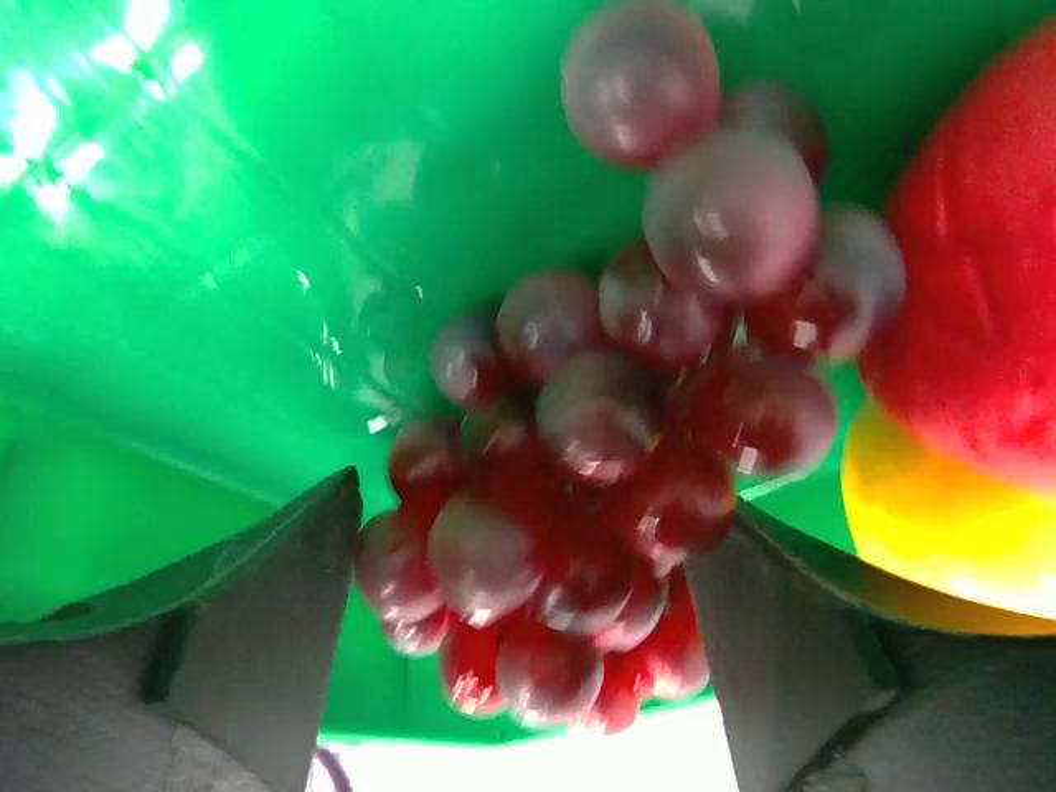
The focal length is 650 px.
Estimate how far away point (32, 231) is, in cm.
10.4
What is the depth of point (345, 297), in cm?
12.5
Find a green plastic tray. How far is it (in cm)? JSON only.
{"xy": [254, 197], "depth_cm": 10.4}
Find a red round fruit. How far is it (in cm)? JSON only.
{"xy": [393, 576], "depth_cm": 11.8}
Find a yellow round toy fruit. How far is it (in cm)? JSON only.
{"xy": [966, 535], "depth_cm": 12.2}
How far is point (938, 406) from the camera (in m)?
0.090
